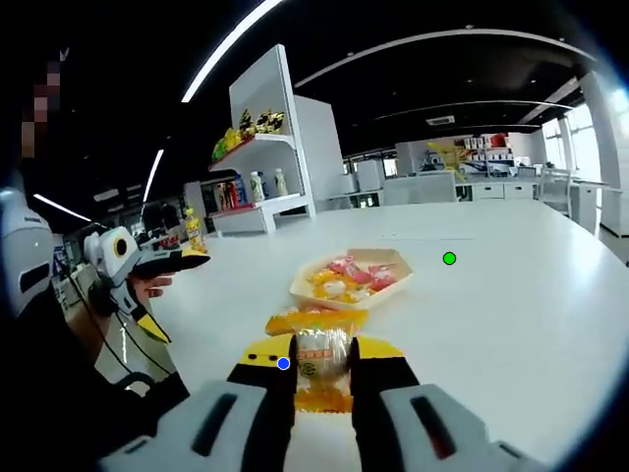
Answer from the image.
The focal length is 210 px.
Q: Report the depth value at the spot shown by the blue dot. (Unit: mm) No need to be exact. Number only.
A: 74
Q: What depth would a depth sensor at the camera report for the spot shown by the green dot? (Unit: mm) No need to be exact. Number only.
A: 372
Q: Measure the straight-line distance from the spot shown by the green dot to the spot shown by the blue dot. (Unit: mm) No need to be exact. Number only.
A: 408
